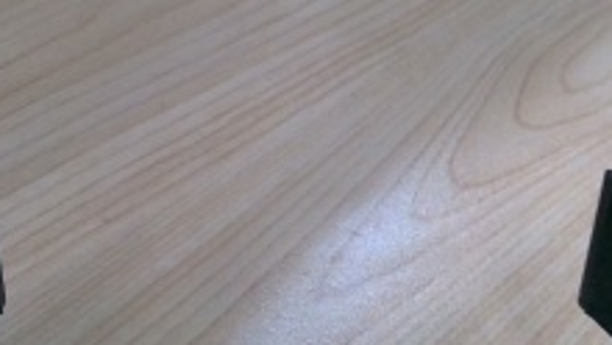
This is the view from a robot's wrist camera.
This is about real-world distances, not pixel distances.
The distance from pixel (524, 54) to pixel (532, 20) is 2.0cm.
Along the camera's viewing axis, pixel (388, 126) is 17.7cm out.
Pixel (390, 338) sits 13.4cm from the camera.
